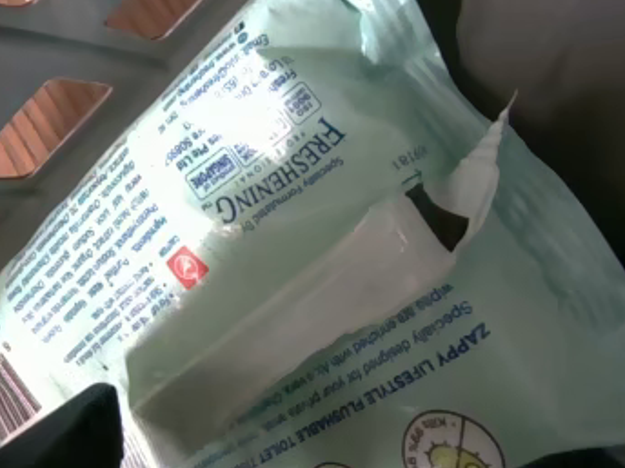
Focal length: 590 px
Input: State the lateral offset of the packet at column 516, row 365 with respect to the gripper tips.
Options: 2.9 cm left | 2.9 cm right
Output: 2.9 cm right
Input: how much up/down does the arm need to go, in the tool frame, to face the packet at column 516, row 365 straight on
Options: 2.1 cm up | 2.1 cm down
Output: 2.1 cm up
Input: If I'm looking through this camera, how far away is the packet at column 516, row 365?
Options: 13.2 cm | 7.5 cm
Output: 7.5 cm
